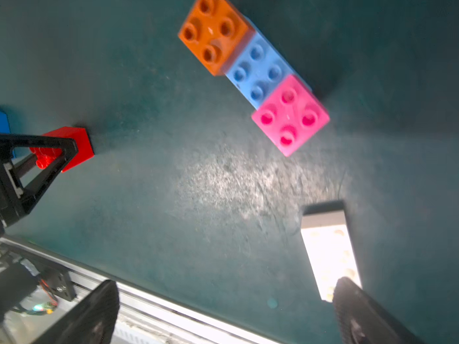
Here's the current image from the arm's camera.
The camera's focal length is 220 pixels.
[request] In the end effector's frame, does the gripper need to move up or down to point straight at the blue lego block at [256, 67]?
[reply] up
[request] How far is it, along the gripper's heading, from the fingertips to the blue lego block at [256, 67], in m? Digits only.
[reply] 0.093
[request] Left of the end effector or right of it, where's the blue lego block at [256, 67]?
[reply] right
